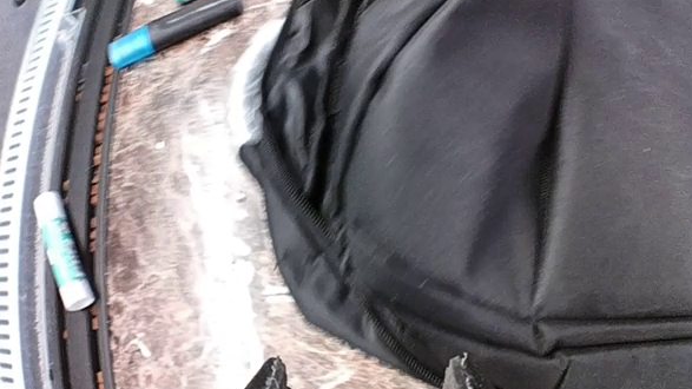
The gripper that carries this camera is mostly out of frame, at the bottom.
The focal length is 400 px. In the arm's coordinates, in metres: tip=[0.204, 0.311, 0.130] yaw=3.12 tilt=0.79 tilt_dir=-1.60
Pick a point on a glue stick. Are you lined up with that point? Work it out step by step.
Glue stick: at (59, 242)
Going straight down, the gripper lands at: (368, 351)
Gap right in the image ~ -0.200 m
Gap up in the image ~ 0.051 m
Image right, in the arm's axes = (cos(yaw), sin(yaw)) = (cos(3.12), sin(3.12)) = (-1.000, 0.022)
Image up, in the arm's axes = (-sin(yaw), cos(yaw)) = (-0.022, -1.000)
Move = gap right * image right + gap up * image up = -0.200 * (-1.000, 0.022) + 0.051 * (-0.022, -1.000) = (0.199, -0.055) m
Goal = tip + move = (0.204, 0.311) + (0.199, -0.055) = (0.403, 0.256) m
Distance to move = sqrt(0.199**2 + (-0.055)**2) = 0.206 m
Lined up (within 0.02 m)? 0.206 >= 0.02, so no
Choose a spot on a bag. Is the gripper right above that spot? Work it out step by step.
Bag: at (501, 162)
Going straight down, the gripper lands at: (368, 351)
Gap right in the image ~ 0.057 m
Gap up in the image ~ 0.080 m
Image right, in the arm's axes = (cos(yaw), sin(yaw)) = (cos(3.12), sin(3.12)) = (-1.000, 0.022)
Image up, in the arm's axes = (-sin(yaw), cos(yaw)) = (-0.022, -1.000)
Move = gap right * image right + gap up * image up = 0.057 * (-1.000, 0.022) + 0.080 * (-0.022, -1.000) = (-0.059, -0.079) m
Goal = tip + move = (0.204, 0.311) + (-0.059, -0.079) = (0.145, 0.232) m
Distance to move = sqrt((-0.059)**2 + (-0.079)**2) = 0.099 m
Lined up (within 0.02 m)? 0.099 >= 0.02, so no
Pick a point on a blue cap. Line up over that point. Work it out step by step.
Blue cap: at (134, 47)
Going straight down, the gripper lands at: (368, 351)
Gap right in the image ~ -0.171 m
Gap up in the image ~ 0.196 m
Image right, in the arm's axes = (cos(yaw), sin(yaw)) = (cos(3.12), sin(3.12)) = (-1.000, 0.022)
Image up, in the arm's axes = (-sin(yaw), cos(yaw)) = (-0.022, -1.000)
Move = gap right * image right + gap up * image up = -0.171 * (-1.000, 0.022) + 0.196 * (-0.022, -1.000) = (0.167, -0.200) m
Goal = tip + move = (0.204, 0.311) + (0.167, -0.200) = (0.371, 0.111) m
Distance to move = sqrt(0.167**2 + (-0.200)**2) = 0.261 m
Lined up before moving (within 0.02 m)? 0.261 >= 0.02, so no
